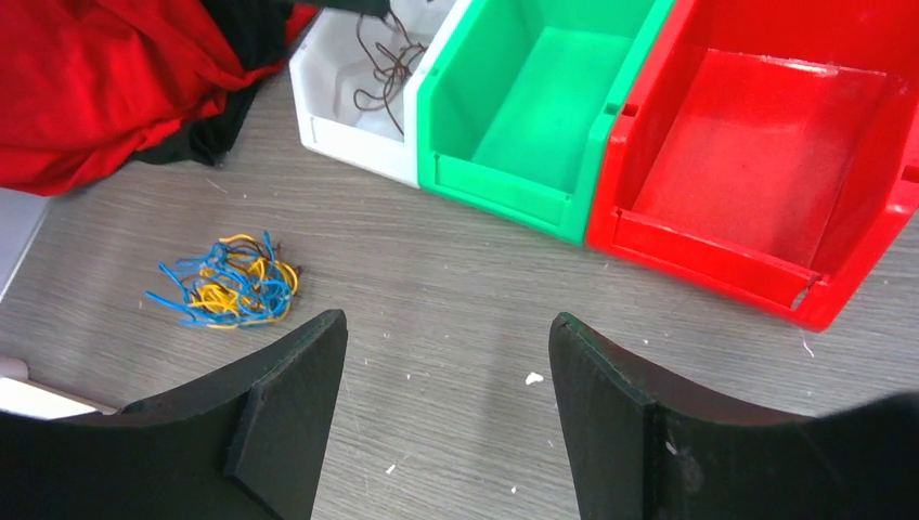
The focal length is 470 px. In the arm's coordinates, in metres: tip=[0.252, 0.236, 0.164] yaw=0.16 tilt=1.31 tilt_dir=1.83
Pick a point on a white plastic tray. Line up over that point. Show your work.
White plastic tray: pixel (356, 135)
Where the gripper would land: (540, 392)
Error right in the image ≈ -0.109 m
Error up in the image ≈ 0.182 m
Image right, in the arm's axes = (cos(yaw), sin(yaw)) = (cos(0.16), sin(0.16)) = (0.987, 0.159)
Image up, in the arm's axes = (-sin(yaw), cos(yaw)) = (-0.159, 0.987)
Move = error right * image right + error up * image up = -0.109 * (0.987, 0.159) + 0.182 * (-0.159, 0.987) = (-0.137, 0.162) m
Goal = tip + move = (0.252, 0.236) + (-0.137, 0.162) = (0.115, 0.398) m
Length of the move = sqrt((-0.137)^2 + 0.162^2) = 0.212 m
Lined up before the move (within 0.02 m)? 0.212 >= 0.02, so no
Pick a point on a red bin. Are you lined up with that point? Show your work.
Red bin: pixel (758, 197)
Where the gripper would land: (540, 392)
Error right in the image ≈ 0.137 m
Error up in the image ≈ 0.101 m
Image right, in the arm's axes = (cos(yaw), sin(yaw)) = (cos(0.16), sin(0.16)) = (0.987, 0.159)
Image up, in the arm's axes = (-sin(yaw), cos(yaw)) = (-0.159, 0.987)
Move = error right * image right + error up * image up = 0.137 * (0.987, 0.159) + 0.101 * (-0.159, 0.987) = (0.119, 0.121) m
Goal = tip + move = (0.252, 0.236) + (0.119, 0.121) = (0.371, 0.357) m
Length of the move = sqrt(0.119^2 + 0.121^2) = 0.170 m
Lined up (within 0.02 m)? 0.170 >= 0.02, so no
